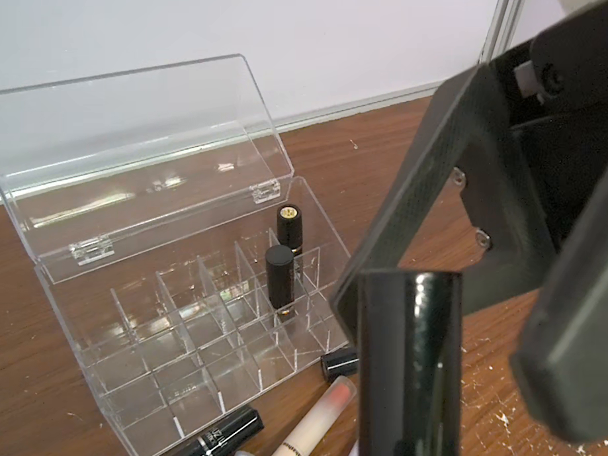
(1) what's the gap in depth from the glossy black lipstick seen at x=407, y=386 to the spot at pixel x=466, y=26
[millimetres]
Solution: The spot at pixel x=466, y=26 is farther by 619 millimetres.
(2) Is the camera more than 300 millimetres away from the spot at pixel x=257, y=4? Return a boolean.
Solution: True
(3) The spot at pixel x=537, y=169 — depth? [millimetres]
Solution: Approximately 118 millimetres.
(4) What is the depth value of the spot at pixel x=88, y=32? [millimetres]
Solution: 480 millimetres from the camera.
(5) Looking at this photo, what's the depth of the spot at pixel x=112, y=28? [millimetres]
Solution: It's about 488 millimetres away.
